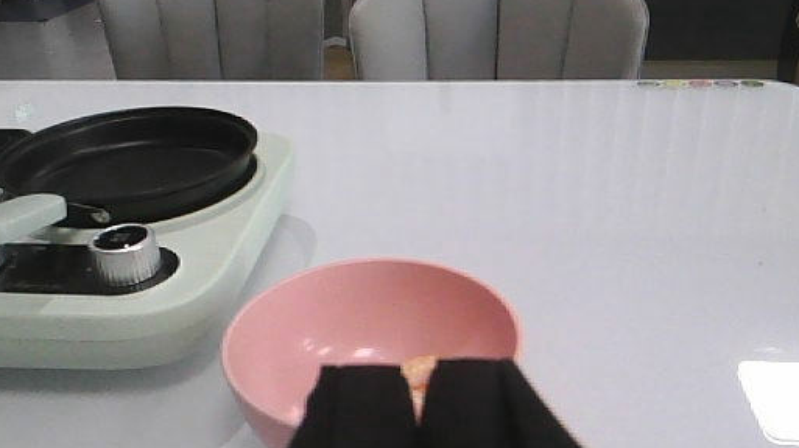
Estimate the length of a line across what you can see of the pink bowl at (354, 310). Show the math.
Actual size ~ 12.9 cm
Edges: (233, 385), (481, 285)
Size in the image = sqrt((481 - 233)**2 + (385 - 285)**2) = 267 px
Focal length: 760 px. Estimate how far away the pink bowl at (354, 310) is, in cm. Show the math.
Depth = focal length * actual size / size in the image = 760 * 12.9 / 267 = 36.7 cm
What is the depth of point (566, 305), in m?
0.47
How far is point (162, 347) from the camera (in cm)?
37.4
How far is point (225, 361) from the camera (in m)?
0.32
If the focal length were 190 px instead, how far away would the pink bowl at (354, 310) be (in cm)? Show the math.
Depth = focal length * actual size / size in the image = 190 * 12.9 / 267 = 9.2 cm
